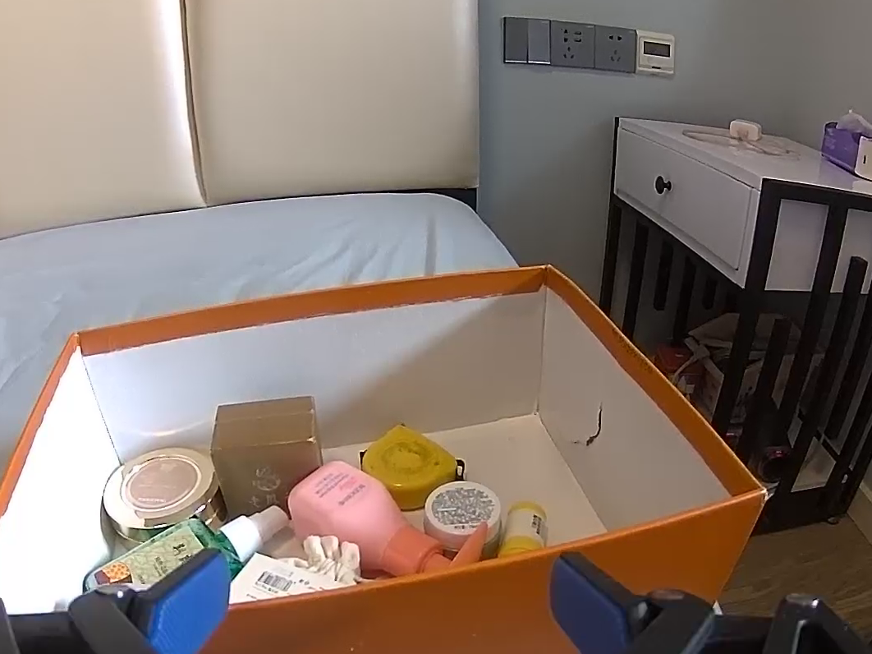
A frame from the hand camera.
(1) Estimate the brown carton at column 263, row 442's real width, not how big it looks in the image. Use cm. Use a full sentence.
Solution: The true width of the brown carton at column 263, row 442 is 5.9 cm.
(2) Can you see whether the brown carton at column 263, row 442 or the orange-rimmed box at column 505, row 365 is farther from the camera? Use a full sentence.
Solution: Between the brown carton at column 263, row 442 and the orange-rimmed box at column 505, row 365, the one lying at greater depth is the orange-rimmed box.
